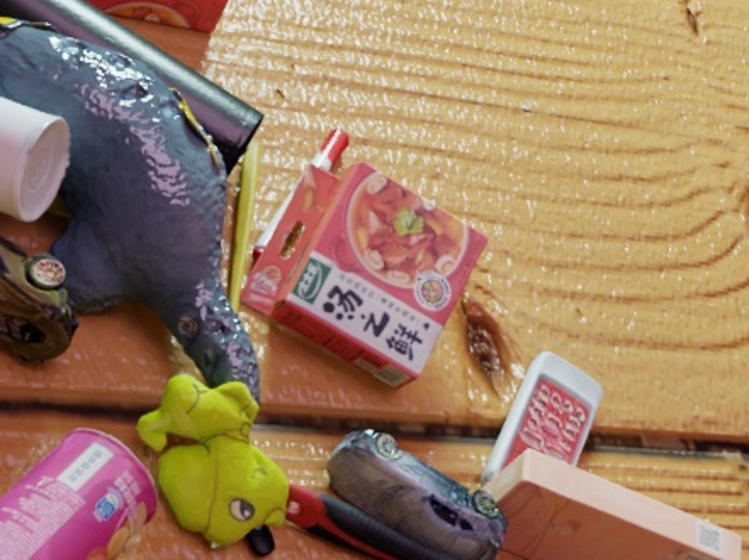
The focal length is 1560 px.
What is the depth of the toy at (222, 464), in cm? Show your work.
Edge pixels: (183, 373), (257, 555)
True span: about 11.8 cm
Span in pixels = sqrt((257 - 183)^2 + (555 - 373)^2) = 196 px
Depth = focal length * true span / span in pixels = 1560 * 11.8 / 196 = 93.9 cm
